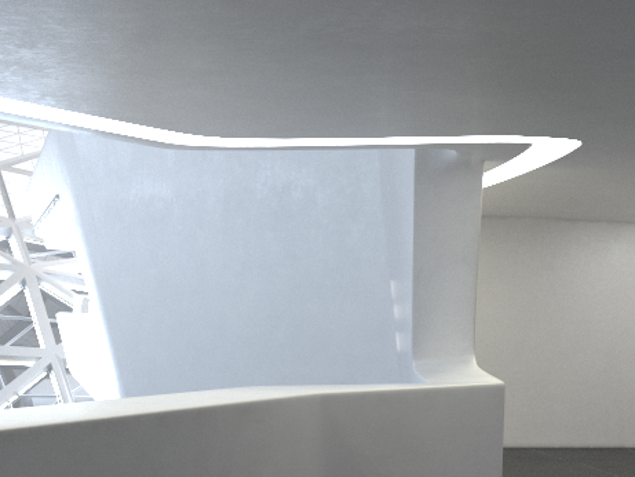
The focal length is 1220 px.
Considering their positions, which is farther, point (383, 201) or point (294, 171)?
point (294, 171)

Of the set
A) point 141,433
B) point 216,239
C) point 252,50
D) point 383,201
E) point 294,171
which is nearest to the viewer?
point 252,50

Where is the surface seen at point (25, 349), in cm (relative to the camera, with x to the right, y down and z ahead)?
(-1173, 443, 4821)

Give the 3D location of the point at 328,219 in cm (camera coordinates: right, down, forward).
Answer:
(14, -25, 1728)

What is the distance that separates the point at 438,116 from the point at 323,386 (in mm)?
3073

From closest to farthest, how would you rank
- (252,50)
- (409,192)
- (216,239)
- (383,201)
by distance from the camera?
(252,50) < (409,192) < (383,201) < (216,239)

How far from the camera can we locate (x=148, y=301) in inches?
821

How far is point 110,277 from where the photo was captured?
861 inches

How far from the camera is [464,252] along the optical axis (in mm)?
13096

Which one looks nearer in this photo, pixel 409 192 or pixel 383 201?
pixel 409 192

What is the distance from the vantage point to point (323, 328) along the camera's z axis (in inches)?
680

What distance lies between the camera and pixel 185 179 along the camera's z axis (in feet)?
66.0

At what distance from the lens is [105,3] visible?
5.59 meters

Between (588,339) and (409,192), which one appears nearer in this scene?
(409,192)

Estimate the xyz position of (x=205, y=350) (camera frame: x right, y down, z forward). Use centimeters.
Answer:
(-179, 180, 1948)

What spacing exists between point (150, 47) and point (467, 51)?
1.75 metres

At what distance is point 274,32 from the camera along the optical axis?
6.28 metres

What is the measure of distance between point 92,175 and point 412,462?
1285cm

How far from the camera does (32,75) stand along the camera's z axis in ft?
23.5

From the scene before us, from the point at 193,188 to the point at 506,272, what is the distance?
5.44m

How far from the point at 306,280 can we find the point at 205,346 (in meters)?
2.72

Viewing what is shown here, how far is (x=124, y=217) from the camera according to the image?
849 inches

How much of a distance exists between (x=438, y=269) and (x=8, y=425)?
6819 millimetres
